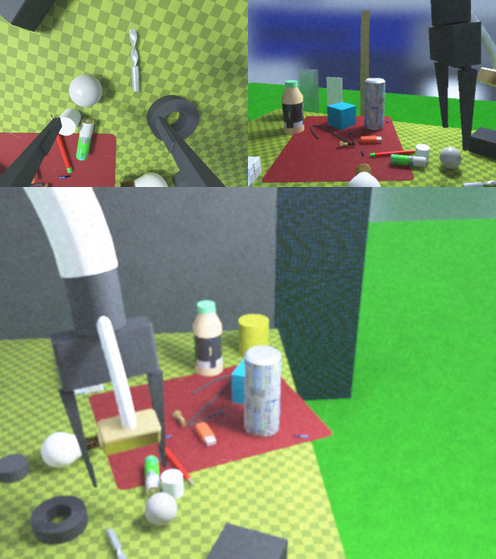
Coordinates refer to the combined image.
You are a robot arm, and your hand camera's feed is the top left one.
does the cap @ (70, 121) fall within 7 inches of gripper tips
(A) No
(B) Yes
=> B
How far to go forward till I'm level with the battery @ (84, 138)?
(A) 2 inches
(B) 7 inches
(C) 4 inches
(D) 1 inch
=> A
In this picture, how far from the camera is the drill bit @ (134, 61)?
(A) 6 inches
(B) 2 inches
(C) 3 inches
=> A
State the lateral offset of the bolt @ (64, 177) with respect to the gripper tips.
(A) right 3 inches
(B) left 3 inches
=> B
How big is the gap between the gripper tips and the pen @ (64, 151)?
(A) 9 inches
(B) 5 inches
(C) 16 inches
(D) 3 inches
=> B
